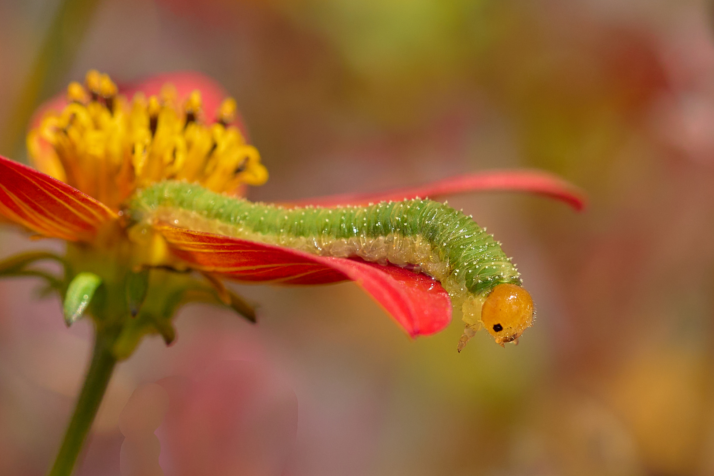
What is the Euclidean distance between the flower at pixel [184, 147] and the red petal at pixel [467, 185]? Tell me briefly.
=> approx 0.5 inches
